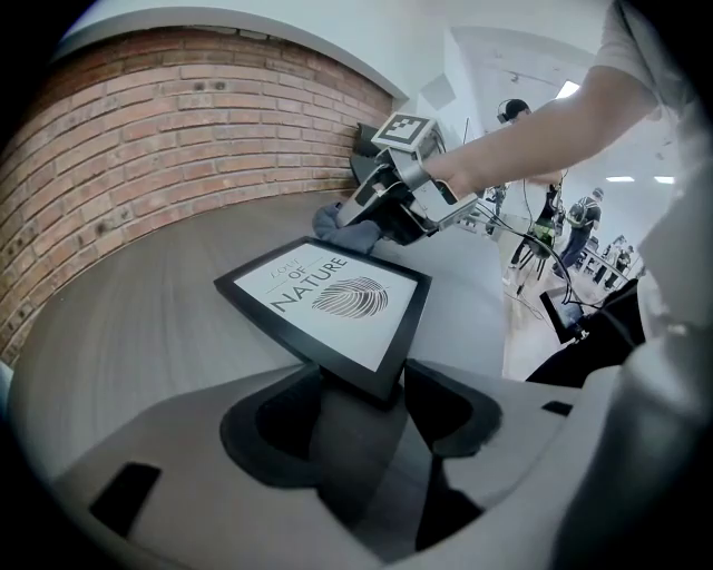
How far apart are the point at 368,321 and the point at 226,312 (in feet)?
0.45

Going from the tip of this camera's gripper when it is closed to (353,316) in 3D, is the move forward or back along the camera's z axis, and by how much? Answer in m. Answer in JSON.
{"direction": "forward", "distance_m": 0.035}

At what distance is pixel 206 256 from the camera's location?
0.22 m

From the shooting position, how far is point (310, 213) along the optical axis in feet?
1.40

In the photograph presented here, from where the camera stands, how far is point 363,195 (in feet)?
0.67

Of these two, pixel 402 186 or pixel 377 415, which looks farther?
pixel 402 186

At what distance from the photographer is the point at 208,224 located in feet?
1.13

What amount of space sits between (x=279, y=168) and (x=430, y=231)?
2.286ft

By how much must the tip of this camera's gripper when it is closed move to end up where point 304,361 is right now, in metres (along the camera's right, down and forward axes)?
(-0.049, 0.005, 0.004)

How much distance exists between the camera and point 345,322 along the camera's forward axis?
5.49 inches

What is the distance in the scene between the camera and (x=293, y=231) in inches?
12.38

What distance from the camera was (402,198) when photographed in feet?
0.70

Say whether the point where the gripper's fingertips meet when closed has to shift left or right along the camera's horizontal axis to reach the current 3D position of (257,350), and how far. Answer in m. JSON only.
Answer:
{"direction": "left", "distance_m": 0.087}

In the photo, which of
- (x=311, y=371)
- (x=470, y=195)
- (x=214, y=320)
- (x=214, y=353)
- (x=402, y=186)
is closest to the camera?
(x=311, y=371)

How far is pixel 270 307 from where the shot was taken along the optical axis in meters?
0.14

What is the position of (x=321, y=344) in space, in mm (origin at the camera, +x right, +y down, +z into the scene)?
(-29, 46, 119)

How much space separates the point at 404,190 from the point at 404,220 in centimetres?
4.4

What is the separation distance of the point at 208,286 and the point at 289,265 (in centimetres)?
10.4

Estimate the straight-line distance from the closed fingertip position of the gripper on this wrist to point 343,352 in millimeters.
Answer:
21

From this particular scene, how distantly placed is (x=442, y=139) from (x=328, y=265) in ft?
0.79

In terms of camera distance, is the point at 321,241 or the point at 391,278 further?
the point at 321,241

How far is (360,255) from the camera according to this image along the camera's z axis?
233mm

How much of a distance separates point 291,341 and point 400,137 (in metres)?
0.24

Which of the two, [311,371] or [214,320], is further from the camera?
[214,320]

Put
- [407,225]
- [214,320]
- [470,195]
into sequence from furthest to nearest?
[407,225]
[470,195]
[214,320]

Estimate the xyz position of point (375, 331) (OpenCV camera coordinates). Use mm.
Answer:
(12, 40, 135)

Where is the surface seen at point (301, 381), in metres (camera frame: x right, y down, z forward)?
(-0.026, 0.044, 0.066)
